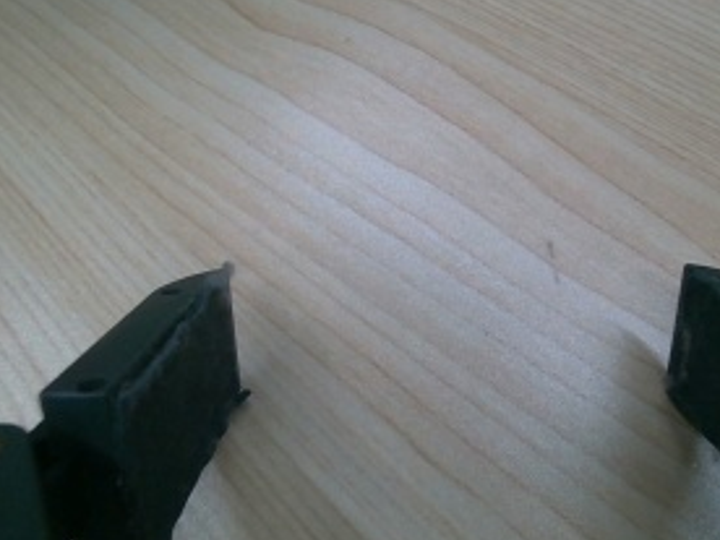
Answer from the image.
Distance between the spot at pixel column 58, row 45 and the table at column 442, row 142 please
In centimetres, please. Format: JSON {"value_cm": 10.6}
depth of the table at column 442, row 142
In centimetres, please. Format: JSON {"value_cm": 13.2}
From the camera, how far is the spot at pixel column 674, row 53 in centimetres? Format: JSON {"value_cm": 14.3}
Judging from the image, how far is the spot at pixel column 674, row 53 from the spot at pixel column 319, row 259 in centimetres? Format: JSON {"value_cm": 11.0}
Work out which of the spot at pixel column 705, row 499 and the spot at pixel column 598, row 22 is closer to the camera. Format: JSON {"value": "spot at pixel column 705, row 499"}
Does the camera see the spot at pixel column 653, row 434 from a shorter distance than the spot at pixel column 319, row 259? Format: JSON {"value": true}
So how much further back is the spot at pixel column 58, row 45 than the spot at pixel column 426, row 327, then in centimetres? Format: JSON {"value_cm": 4.4}
